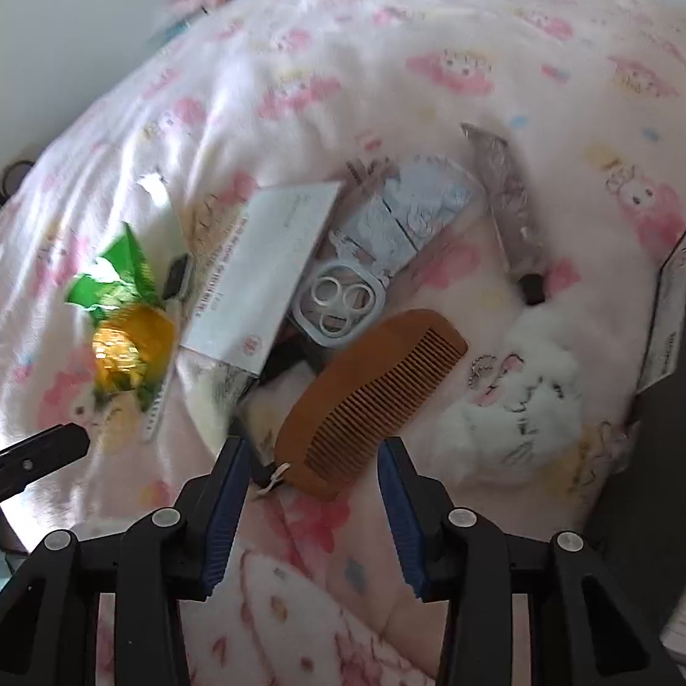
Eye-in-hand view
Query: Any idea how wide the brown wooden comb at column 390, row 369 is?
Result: 4.9 centimetres
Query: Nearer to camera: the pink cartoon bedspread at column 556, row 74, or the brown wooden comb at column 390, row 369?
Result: the brown wooden comb
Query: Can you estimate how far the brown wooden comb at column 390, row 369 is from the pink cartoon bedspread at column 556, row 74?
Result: 34.3 centimetres
